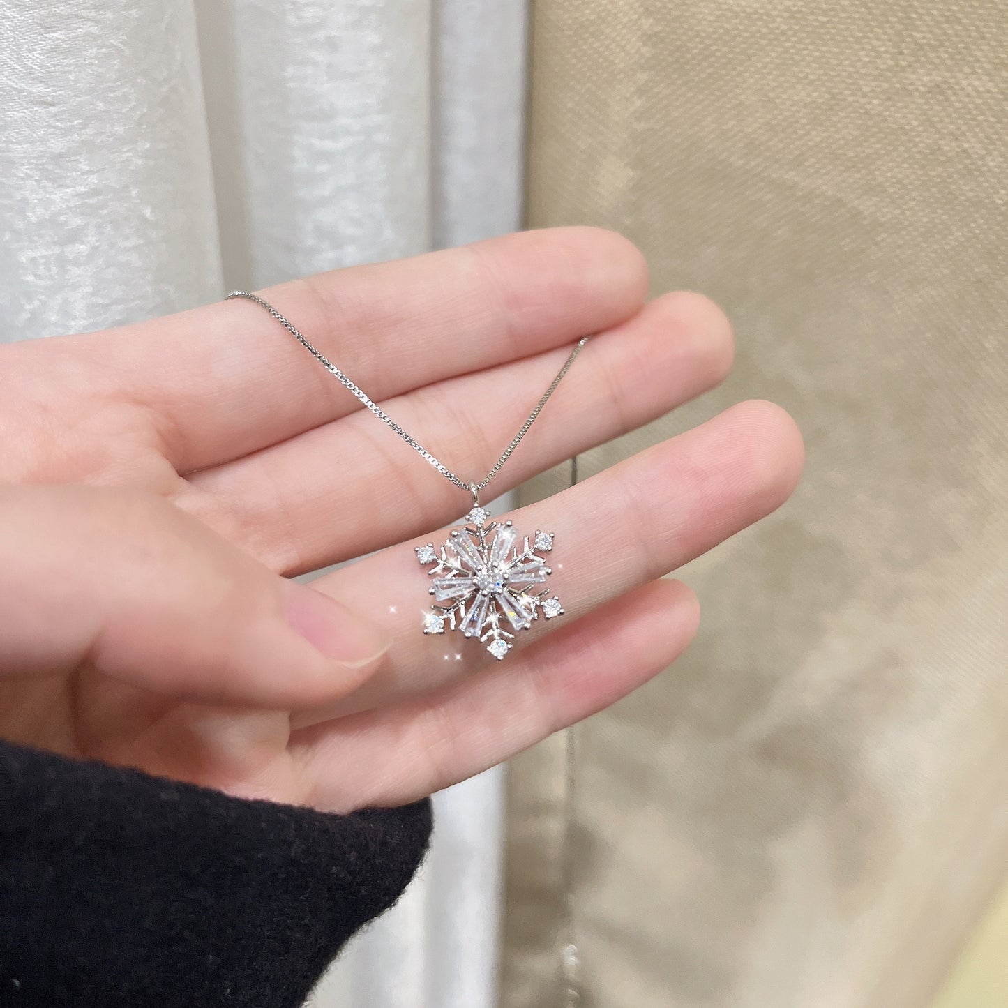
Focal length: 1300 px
The Euclidean distance from the silver chain located at (403, 432) to the necklace located at (476, 547) measures 2.0 cm.
The necklace located at (476, 547) lies at roughly 16.3 cm from the camera.
From where the picture was taken, the silver chain located at (403, 432) is about 17.2 cm away.
